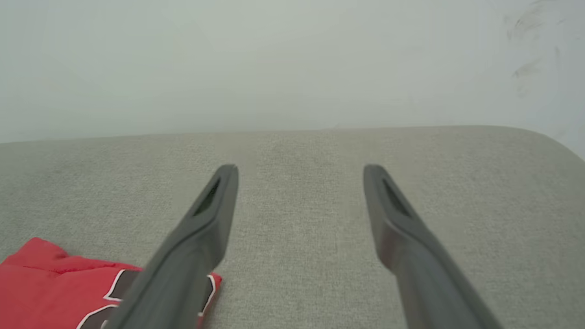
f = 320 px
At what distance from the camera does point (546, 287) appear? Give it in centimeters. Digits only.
24.8
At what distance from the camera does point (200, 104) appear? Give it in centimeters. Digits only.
68.0
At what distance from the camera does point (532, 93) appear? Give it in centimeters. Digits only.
59.2
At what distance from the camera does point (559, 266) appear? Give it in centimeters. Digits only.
26.1
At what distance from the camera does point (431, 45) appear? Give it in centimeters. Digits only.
56.1
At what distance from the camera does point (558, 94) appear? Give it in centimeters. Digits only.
58.7
